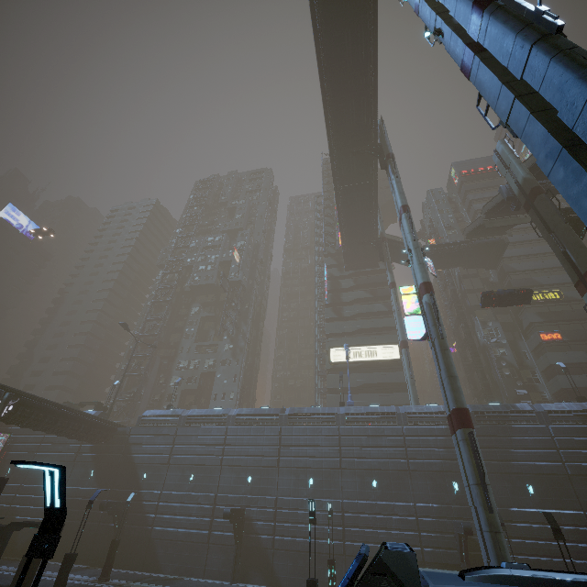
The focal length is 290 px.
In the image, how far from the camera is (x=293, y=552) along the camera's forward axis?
2453 cm

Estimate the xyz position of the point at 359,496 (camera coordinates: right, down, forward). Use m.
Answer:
(5.82, 17.79, 25.70)

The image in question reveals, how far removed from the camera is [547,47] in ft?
22.5

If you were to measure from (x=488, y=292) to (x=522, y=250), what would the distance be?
84.0 ft

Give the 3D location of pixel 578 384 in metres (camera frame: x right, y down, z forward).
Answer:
(33.81, 10.83, 34.84)

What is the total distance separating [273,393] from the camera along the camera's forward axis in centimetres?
7319

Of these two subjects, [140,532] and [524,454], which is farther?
[140,532]

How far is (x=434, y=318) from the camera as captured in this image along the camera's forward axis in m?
20.0

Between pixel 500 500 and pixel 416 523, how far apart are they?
6.91 m

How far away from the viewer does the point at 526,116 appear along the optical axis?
7.73 m

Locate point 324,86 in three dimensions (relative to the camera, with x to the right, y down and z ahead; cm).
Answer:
(331, -2225, 3158)

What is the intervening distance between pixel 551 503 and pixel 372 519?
13.8 metres

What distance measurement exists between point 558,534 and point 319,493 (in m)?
17.8

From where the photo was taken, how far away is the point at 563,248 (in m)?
22.2

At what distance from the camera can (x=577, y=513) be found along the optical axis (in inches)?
866

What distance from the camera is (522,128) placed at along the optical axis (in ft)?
26.1

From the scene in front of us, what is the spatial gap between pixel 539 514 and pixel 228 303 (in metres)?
51.1

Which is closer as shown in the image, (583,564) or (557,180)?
(557,180)

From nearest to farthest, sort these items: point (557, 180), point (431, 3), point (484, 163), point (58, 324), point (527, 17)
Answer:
point (557, 180)
point (527, 17)
point (431, 3)
point (484, 163)
point (58, 324)

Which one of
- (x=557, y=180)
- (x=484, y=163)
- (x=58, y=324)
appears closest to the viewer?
(x=557, y=180)

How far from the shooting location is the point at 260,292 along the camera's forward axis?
68500mm

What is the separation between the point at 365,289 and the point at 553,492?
35.4 m

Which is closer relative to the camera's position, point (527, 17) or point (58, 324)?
point (527, 17)
